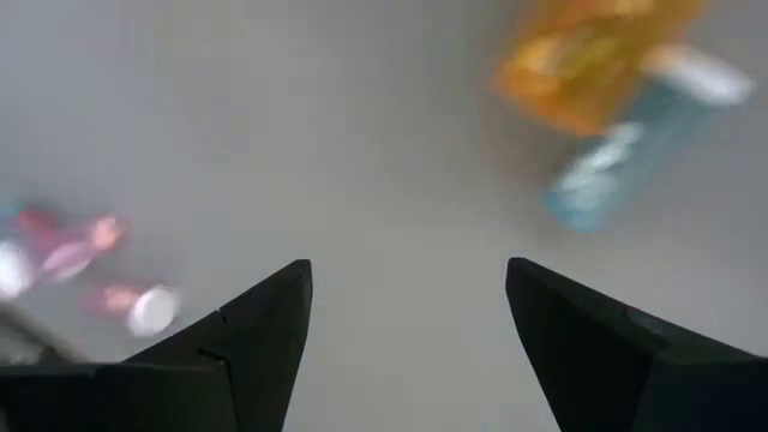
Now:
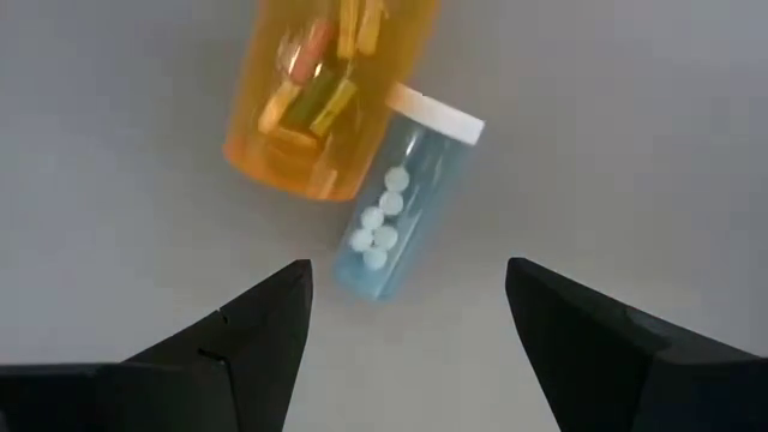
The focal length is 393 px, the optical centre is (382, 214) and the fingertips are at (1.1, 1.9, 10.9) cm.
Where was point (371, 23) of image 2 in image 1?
out of view
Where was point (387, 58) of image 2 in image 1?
[656, 21]
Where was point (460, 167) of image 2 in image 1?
[696, 130]
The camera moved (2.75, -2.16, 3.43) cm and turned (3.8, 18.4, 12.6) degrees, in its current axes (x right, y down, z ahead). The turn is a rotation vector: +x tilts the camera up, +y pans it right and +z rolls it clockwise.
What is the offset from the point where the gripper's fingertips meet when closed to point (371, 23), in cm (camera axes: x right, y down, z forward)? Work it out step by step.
Match in image 1: out of view, so can't triangulate
Depth by eye ≈ 10.0 cm
Right of the camera = (x − centre x) × depth ÷ focal length = (371 − 382) × 10.0 ÷ 393 = -0.3 cm
Down from the camera = (y − centre y) × depth ÷ focal length = (23 − 214) × 10.0 ÷ 393 = -4.9 cm
From the fingertips = (right, down, depth) − fingertips = (-0.3, -4.9, 10.0) − (1.1, 1.9, 10.9) = (-1.4, -6.8, -0.9) cm
Between the fingers? no
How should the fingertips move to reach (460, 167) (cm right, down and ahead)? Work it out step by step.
Match in image 1: (696, 130)
Lens distortion: too large to triangulate
Depth by eye ≈ 12.6 cm
Right of the camera = (x − centre x) × depth ÷ focal length = (460 − 382) × 12.6 ÷ 393 = 2.5 cm
Down from the camera = (y − centre y) × depth ÷ focal length = (167 − 214) × 12.6 ÷ 393 = -1.5 cm
From the fingertips = (right, down, depth) − fingertips = (2.5, -1.5, 12.6) − (1.1, 1.9, 10.9) = (1.4, -3.4, 1.7) cm
Between the fingers? no
